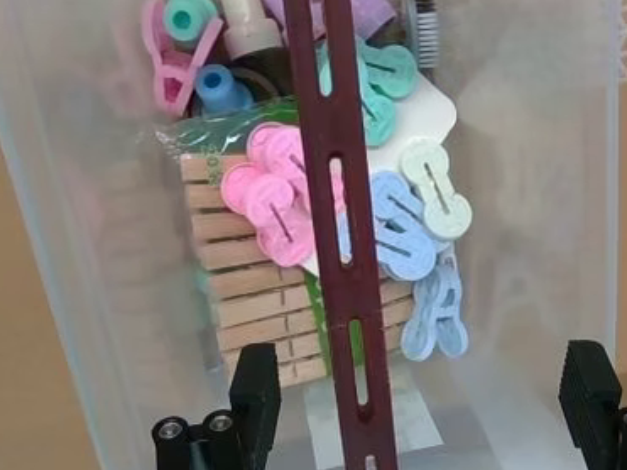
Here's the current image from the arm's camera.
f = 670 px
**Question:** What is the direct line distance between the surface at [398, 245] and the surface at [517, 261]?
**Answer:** It comes to 0.096 m.

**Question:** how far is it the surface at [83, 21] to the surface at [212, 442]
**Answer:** Best guess: 0.241 m.

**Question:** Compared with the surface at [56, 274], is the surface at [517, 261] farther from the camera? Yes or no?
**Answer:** yes

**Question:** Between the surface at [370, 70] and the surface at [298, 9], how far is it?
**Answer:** Roughly 0.149 m in a straight line.

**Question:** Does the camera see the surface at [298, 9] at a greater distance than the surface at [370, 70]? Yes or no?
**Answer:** no

